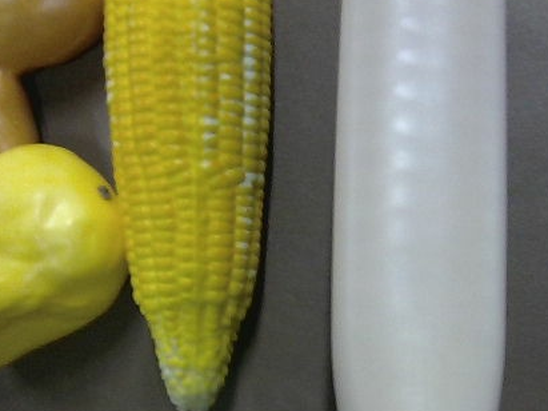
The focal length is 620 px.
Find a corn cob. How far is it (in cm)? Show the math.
Pixel: (186, 22)
Edge pixels: (118, 187), (263, 187)
Span in the image = 263 − 118 = 145 px
Real span ≈ 4.5 cm
Distance = focal length × real span / span in the image = 620 × 4.5 / 145 = 19.2 cm
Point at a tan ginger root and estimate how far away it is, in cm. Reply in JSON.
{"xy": [28, 15], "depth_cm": 22.0}
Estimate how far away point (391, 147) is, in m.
0.13
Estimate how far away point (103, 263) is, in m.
0.20
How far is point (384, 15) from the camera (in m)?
0.13
